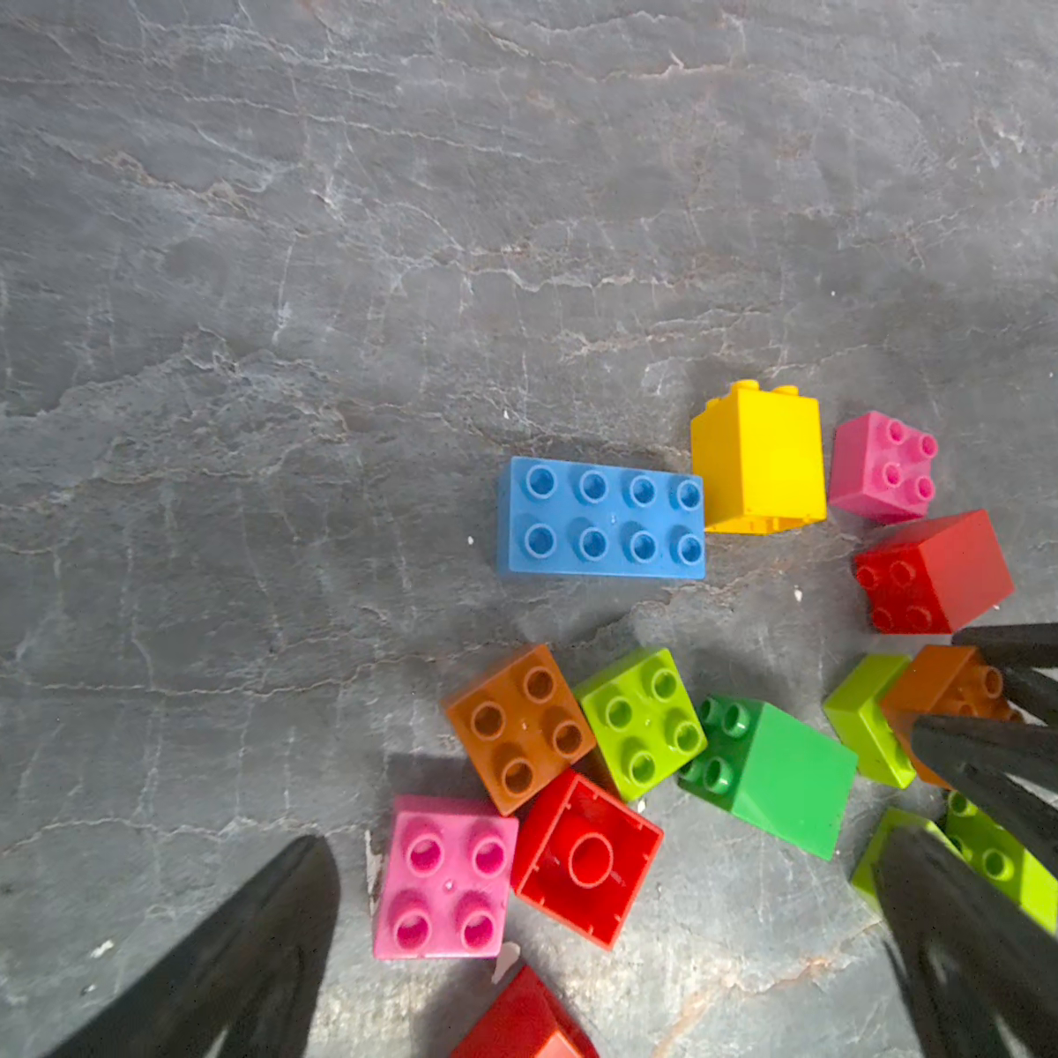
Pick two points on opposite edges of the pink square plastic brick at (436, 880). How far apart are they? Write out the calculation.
Real span ≈ 3.1 cm
Edges: (385, 874), (509, 890)
Span in the image = √((509 − 385)² + (890 − 874)²) = 125 px
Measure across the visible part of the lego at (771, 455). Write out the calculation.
Real span ≈ 4.2 cm
Edges: (693, 461), (822, 452)
Span in the image = √((822 − 693)² + (461 − 452)²) = 129 px
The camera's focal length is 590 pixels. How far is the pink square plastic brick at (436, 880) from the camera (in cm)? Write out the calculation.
Distance from the camera = focal length × real span ÷ span in the image = 590 × 3.1 ÷ 125 = 14.6 cm
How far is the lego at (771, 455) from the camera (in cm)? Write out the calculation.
Distance from the camera = focal length × real span ÷ span in the image = 590 × 4.2 ÷ 129 = 19.2 cm
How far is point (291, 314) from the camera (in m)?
0.173
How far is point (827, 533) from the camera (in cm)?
23.4
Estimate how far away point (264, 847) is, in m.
0.153
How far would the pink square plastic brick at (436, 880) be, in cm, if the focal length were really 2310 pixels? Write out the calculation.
Distance from the camera = focal length × real span ÷ span in the image = 2310 × 3.1 ÷ 125 = 57.3 cm
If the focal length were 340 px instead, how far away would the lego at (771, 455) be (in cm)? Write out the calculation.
Distance from the camera = focal length × real span ÷ span in the image = 340 × 4.2 ÷ 129 = 11.1 cm
